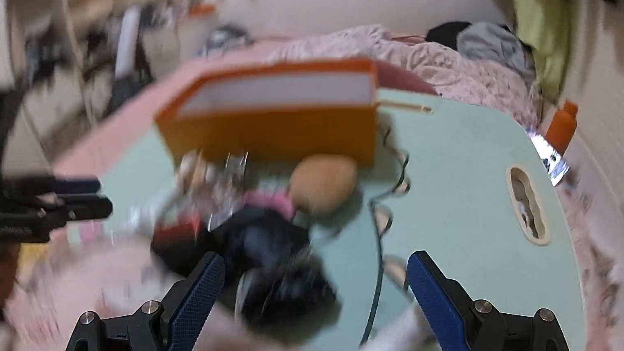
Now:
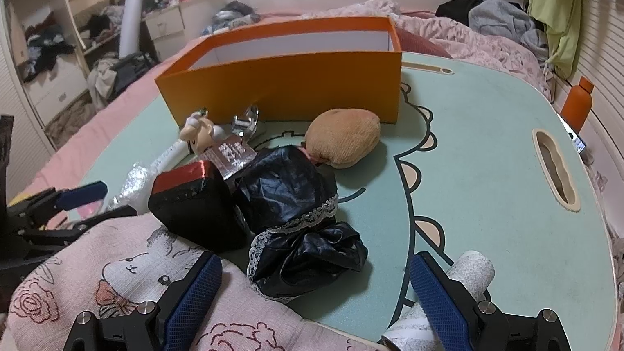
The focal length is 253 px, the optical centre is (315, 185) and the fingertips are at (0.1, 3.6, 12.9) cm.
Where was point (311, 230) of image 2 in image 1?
[288, 274]
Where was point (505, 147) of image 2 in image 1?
[478, 186]
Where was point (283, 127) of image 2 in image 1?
[271, 168]
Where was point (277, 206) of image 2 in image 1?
[259, 255]
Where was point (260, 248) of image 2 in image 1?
[246, 288]
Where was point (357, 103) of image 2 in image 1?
[338, 148]
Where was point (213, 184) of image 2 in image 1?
[208, 237]
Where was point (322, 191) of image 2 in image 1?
[297, 244]
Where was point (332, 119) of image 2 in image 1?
[311, 172]
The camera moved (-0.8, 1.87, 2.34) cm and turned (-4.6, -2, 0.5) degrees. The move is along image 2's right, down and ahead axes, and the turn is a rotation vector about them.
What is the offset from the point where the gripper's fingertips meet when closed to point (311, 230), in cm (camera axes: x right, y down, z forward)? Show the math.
Same point in image 1: (288, 274)
Lens distortion: too large to triangulate
Depth by eye ~ 11.8 cm
Right of the camera = (x - centre x) * depth / focal length = (311 - 315) * 11.8 / 253 = -0.2 cm
Down from the camera = (y - centre y) * depth / focal length = (230 - 185) * 11.8 / 253 = 2.1 cm
From the fingertips = (right, down, depth) - fingertips = (-0.2, 2.1, 11.8) - (0.1, 3.6, 12.9) = (-0.3, -1.5, -1.1) cm
Is that point where the fingertips would close? maybe
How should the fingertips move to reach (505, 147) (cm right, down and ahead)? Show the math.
Same point in image 1: (478, 186)
Lens distortion: too large to triangulate
Depth by eye ~ 17.8 cm
Right of the camera ~ 17.2 cm
Down from the camera ~ -3.4 cm
From the fingertips = (right, down, depth) - fingertips = (17.2, -3.4, 17.8) - (0.1, 3.6, 12.9) = (17.1, -7.0, 4.9) cm
Is that point where the fingertips would close? no
